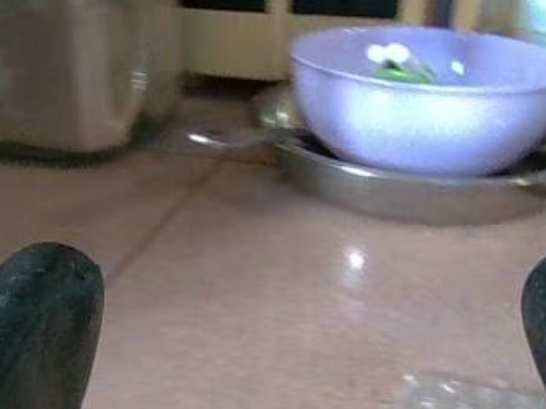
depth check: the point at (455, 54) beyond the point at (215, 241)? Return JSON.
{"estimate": true}

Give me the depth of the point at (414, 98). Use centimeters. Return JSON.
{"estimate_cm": 28.7}

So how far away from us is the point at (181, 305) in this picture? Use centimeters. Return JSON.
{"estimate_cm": 24.7}

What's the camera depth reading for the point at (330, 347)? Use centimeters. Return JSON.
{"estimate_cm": 22.4}

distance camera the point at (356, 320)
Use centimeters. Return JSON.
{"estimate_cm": 23.9}

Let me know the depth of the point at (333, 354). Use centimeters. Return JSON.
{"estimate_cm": 22.1}

